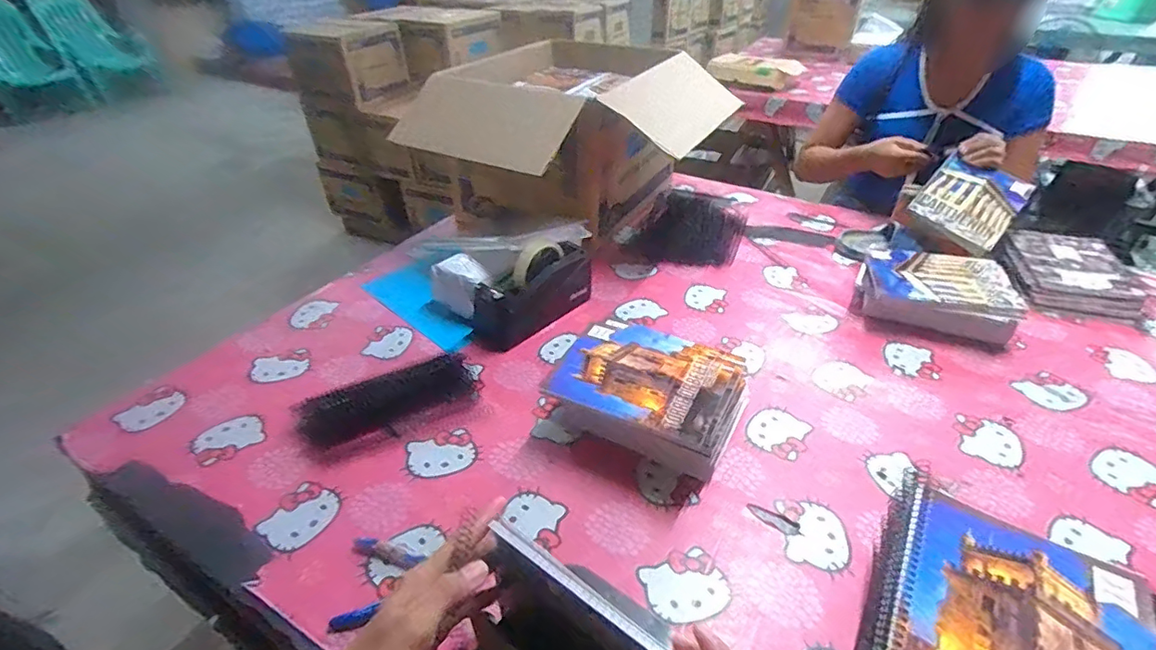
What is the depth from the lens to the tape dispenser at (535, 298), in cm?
85.1
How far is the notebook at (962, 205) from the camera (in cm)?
97.0
